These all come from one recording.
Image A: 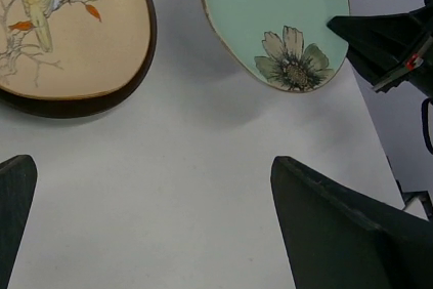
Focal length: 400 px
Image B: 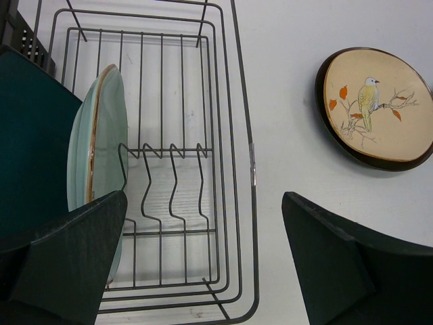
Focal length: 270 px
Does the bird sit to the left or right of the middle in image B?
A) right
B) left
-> A
